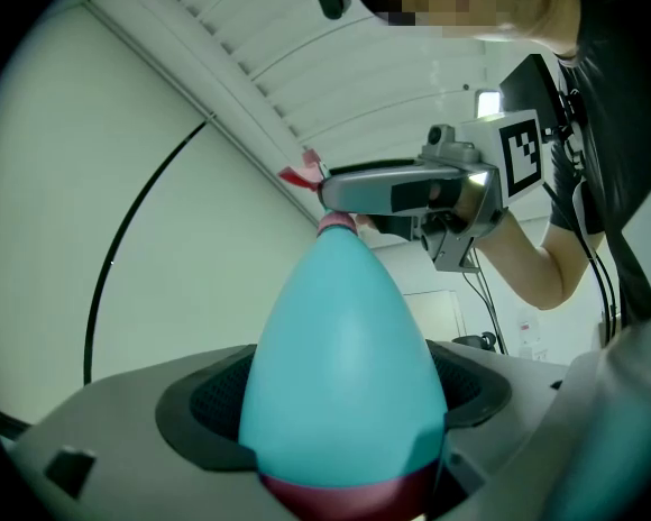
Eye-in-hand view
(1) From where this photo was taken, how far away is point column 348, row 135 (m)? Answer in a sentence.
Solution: Measured from the camera, point column 348, row 135 is 1.452 meters away.
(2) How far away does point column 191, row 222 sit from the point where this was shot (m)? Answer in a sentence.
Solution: Point column 191, row 222 sits 0.888 meters from the camera.
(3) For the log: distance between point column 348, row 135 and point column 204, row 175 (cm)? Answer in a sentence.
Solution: The Euclidean distance from point column 348, row 135 to point column 204, row 175 measures 133.2 centimeters.
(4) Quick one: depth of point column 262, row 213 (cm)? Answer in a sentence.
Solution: Measured from the camera, point column 262, row 213 is 142.2 centimeters away.
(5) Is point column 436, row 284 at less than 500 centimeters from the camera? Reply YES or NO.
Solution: YES
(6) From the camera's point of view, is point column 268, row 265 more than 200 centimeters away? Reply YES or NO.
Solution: NO
